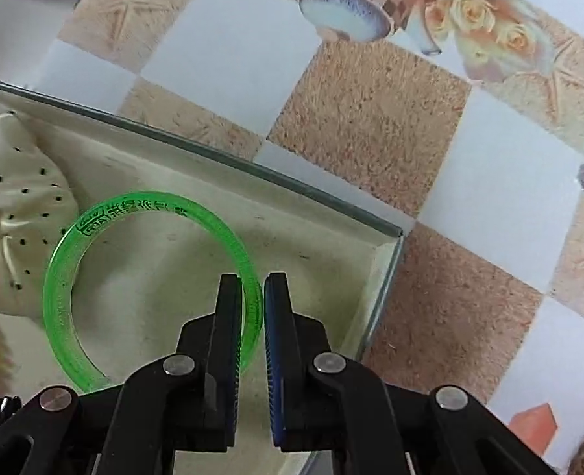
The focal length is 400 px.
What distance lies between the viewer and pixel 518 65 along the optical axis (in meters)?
0.148

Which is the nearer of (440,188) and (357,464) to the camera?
(357,464)

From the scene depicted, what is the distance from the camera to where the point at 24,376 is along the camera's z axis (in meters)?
0.147

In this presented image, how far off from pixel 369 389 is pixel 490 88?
0.455 ft

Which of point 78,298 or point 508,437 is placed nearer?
point 508,437

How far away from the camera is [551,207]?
14.4 centimetres

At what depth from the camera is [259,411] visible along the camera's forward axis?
0.143 meters

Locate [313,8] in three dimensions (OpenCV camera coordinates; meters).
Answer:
(0.011, -0.101, 0.156)

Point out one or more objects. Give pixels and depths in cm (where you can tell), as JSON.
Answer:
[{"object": "checkered tablecloth", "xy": [389, 82], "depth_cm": 15.2}, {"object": "green translucent bangle", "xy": [64, 296]}, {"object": "shallow beige tray", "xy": [343, 224]}]

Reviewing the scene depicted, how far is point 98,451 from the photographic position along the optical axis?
63mm

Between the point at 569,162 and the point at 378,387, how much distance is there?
0.463ft

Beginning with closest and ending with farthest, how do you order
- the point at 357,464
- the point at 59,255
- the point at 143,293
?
1. the point at 357,464
2. the point at 59,255
3. the point at 143,293

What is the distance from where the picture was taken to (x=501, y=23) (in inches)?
5.87

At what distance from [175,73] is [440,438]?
6.44 inches

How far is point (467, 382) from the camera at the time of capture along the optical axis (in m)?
0.142

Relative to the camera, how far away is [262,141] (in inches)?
6.06

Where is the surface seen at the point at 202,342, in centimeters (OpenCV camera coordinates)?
(-2.0, 2.5, 8.9)

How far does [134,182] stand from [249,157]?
4.8 cm
